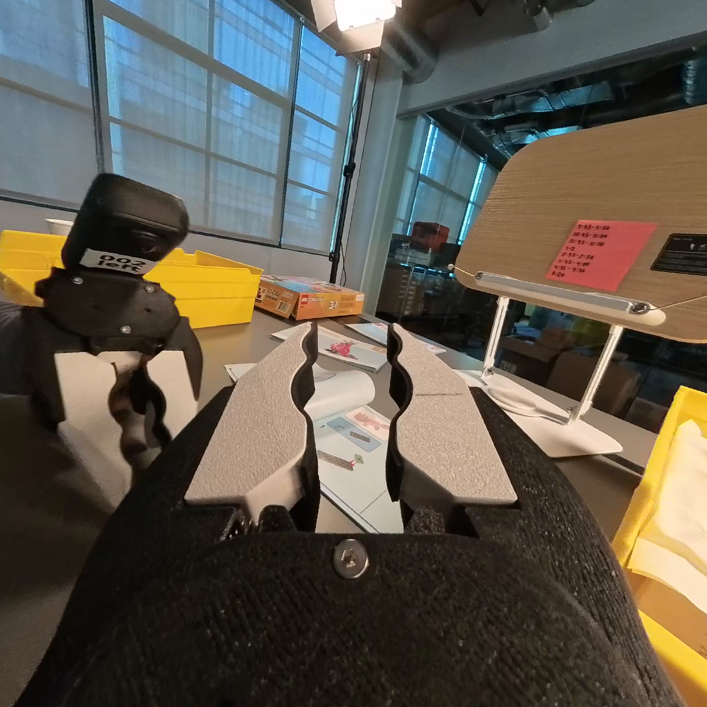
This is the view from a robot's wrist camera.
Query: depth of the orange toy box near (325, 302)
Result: That's 691 mm.
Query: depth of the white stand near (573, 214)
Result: That's 376 mm.
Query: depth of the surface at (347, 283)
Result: That's 3972 mm.
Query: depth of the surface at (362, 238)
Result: That's 3722 mm.
